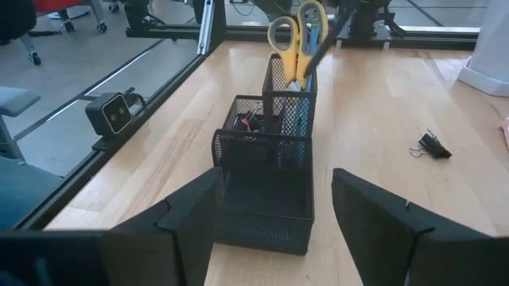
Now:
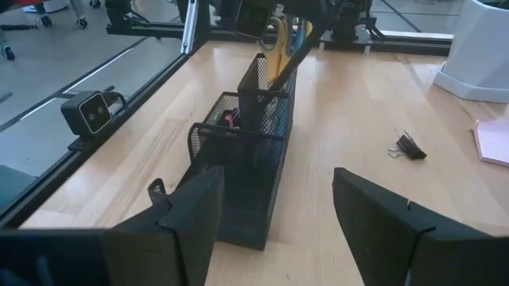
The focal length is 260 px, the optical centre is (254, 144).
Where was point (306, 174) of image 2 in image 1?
[325, 173]
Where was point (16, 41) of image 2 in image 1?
[42, 47]
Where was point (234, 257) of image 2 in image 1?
[253, 257]
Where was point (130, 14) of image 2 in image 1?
[147, 17]
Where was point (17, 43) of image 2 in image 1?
[42, 48]
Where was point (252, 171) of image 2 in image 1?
[270, 171]
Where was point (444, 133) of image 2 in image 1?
[471, 131]
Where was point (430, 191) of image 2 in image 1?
[456, 192]
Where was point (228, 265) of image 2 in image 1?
[248, 264]
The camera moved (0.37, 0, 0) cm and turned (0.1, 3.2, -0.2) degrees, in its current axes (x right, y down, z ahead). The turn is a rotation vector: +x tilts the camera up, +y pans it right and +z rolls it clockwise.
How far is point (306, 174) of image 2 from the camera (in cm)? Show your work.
In image 1: (325, 173)
Lens distortion: small
Without the rotation = (325, 173) rotated by (-0.1, -3.2, 0.2) degrees = (310, 173)
Disparity in x = 310 - 306 = 4 px, too small to triangulate
Depth by eye ≈ 29.5 cm
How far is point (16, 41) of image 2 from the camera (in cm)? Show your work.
In image 1: (42, 47)
Lens distortion: small
Without the rotation = (42, 47) rotated by (-0.1, -3.2, 0.2) degrees = (17, 42)
Disparity in x = 17 - 16 = 1 px, too small to triangulate
Depth by eye ≈ 270.9 cm
